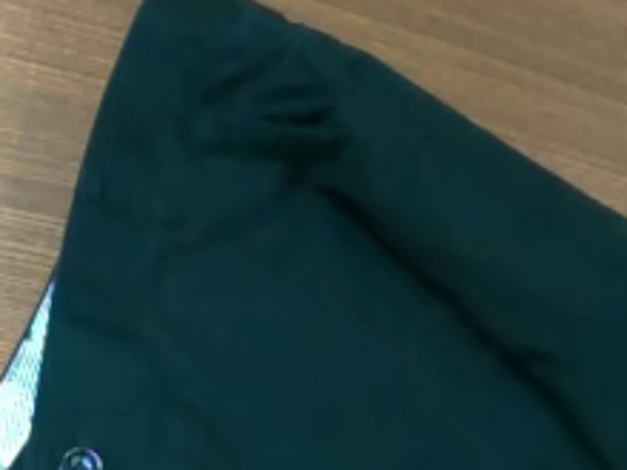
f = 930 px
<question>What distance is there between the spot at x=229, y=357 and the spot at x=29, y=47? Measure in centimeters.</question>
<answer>16.2</answer>
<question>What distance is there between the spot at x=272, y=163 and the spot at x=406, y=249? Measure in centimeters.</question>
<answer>7.1</answer>
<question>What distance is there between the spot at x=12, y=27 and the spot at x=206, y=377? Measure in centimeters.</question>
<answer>17.6</answer>
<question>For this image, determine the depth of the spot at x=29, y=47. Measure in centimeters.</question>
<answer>39.8</answer>
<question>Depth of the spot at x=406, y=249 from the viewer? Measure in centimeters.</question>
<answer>42.1</answer>
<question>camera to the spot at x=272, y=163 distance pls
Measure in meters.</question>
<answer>0.418</answer>
